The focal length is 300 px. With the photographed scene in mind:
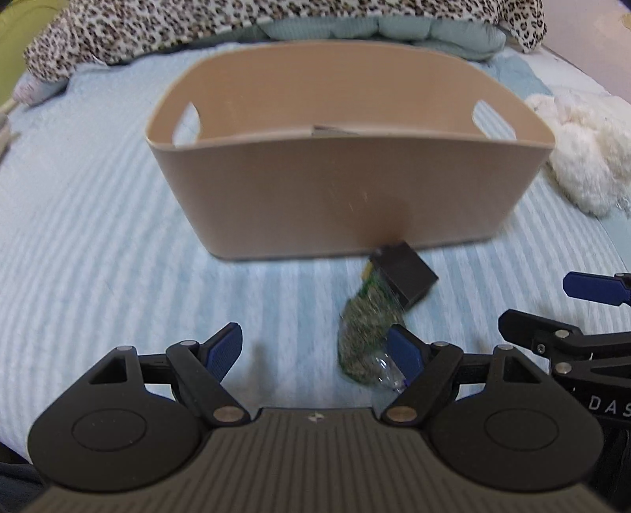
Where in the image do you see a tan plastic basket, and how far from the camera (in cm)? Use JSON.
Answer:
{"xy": [346, 185], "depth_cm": 15.8}

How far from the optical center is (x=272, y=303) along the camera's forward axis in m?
0.205

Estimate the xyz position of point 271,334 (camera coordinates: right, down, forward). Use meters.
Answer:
(-0.031, 0.052, 0.192)

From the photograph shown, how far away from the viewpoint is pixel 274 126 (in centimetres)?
31.4

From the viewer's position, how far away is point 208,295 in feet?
0.674

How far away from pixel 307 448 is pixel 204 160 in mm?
133

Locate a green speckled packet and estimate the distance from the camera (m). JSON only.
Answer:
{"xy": [366, 335], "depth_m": 0.167}

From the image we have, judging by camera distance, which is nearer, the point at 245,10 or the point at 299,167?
the point at 299,167

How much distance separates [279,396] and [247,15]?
740mm

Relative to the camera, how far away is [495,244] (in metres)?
0.241

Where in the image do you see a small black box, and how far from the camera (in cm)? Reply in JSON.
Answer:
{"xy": [406, 273], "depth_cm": 19.1}

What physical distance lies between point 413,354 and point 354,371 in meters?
0.069

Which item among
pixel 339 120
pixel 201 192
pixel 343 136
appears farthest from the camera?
pixel 339 120

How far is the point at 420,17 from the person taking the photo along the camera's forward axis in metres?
0.512

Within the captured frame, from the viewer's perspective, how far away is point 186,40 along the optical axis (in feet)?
1.718

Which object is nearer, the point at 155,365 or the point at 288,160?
the point at 155,365

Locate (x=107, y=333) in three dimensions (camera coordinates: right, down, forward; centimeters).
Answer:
(-16.2, 5.9, 18.0)

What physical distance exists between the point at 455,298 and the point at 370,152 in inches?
5.40

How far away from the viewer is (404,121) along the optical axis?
321 millimetres

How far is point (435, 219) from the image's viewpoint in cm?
19.6
